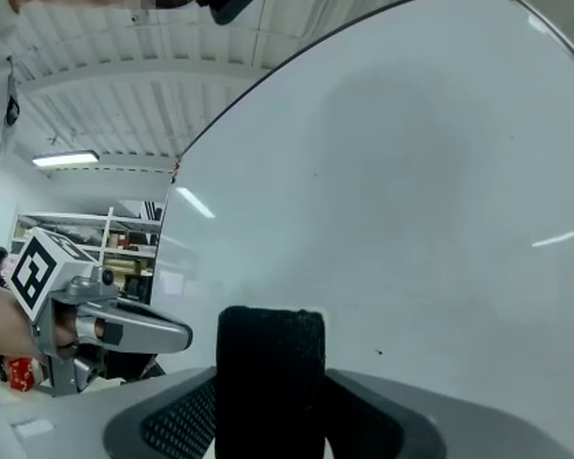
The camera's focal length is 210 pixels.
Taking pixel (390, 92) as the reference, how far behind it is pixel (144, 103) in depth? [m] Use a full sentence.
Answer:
Measured from the camera, pixel (144, 103) sits behind pixel (390, 92) by 1.48 m.
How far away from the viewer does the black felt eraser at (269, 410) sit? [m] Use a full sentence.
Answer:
From the lens, the black felt eraser at (269, 410) is about 0.08 m away.
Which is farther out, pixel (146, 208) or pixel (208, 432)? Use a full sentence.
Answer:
Of pixel (146, 208) and pixel (208, 432), the more distant from the viewpoint is pixel (146, 208).
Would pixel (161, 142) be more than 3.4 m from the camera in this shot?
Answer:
No.
